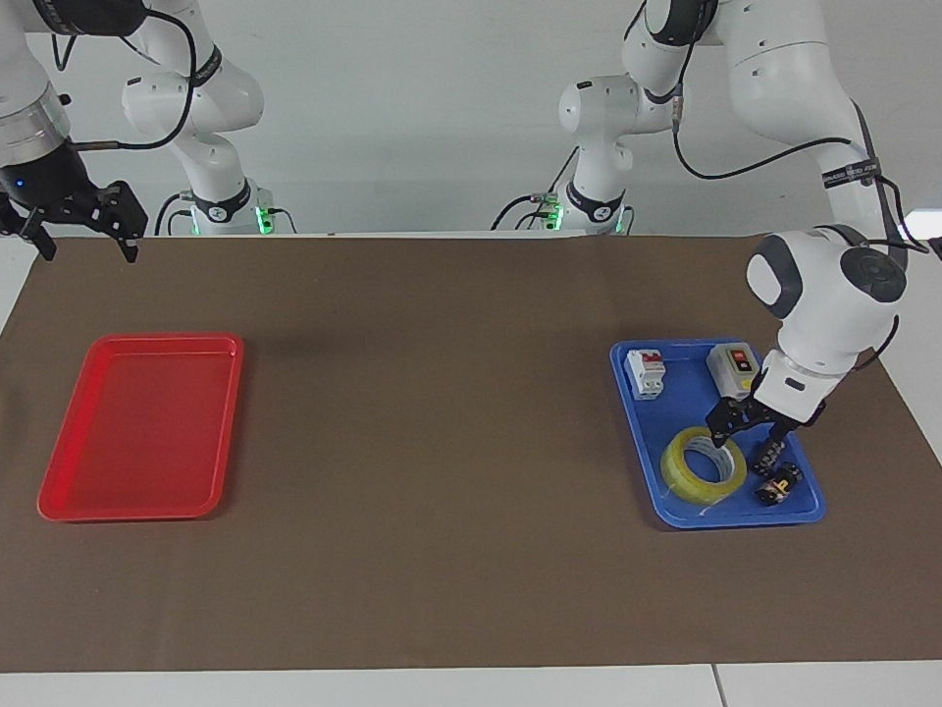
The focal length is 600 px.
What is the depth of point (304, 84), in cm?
162.1
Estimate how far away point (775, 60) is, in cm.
71.1
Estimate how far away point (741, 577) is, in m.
0.858
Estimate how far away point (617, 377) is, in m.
1.022
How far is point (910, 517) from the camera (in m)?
0.922
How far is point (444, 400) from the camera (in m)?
1.023
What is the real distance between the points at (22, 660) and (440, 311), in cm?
81.5
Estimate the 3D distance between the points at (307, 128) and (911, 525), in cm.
162.2
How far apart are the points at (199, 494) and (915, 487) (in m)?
1.115
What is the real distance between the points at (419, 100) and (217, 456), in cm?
118.8
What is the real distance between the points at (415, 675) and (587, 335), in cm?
64.1
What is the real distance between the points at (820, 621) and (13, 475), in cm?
119.2
